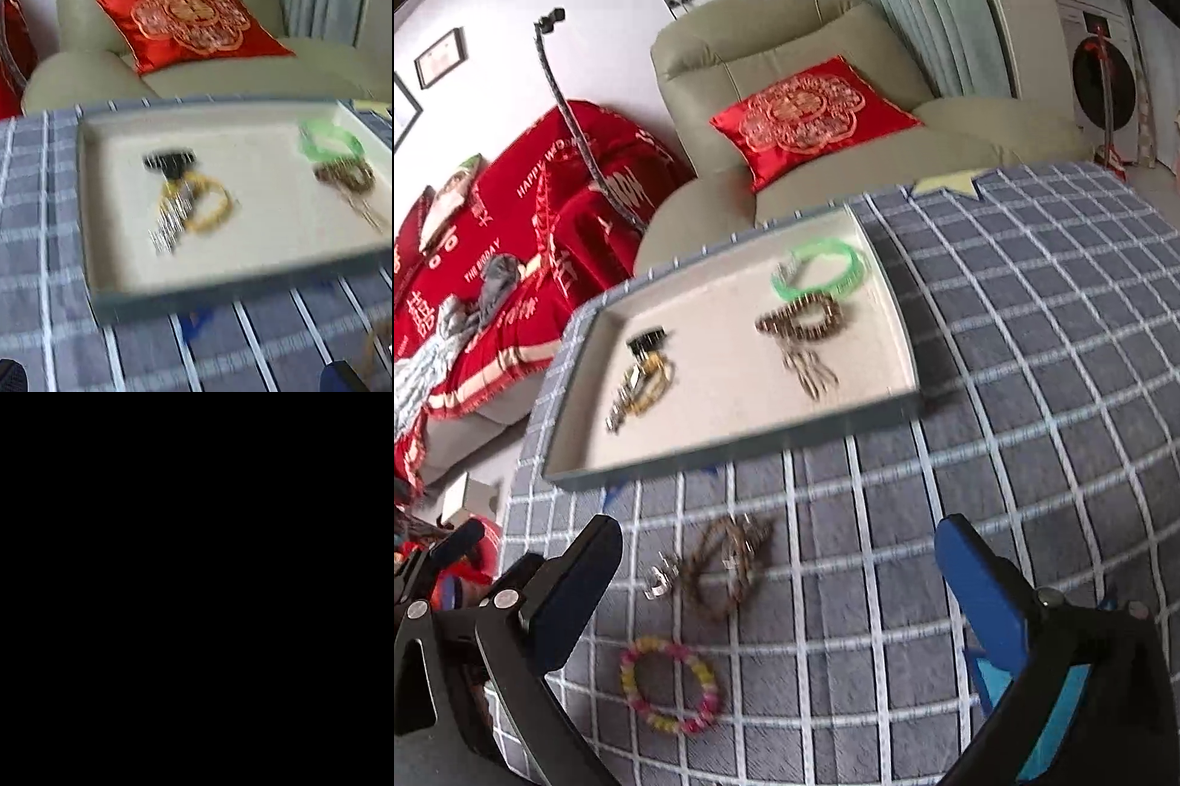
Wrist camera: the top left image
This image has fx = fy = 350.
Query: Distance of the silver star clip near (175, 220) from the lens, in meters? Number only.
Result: 0.252
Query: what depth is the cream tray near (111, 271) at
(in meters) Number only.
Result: 0.215
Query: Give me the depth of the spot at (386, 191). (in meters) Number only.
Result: 0.307
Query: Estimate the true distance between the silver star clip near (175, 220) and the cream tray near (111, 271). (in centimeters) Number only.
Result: 6.1
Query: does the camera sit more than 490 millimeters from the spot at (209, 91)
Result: yes
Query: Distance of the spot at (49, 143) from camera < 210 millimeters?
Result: no
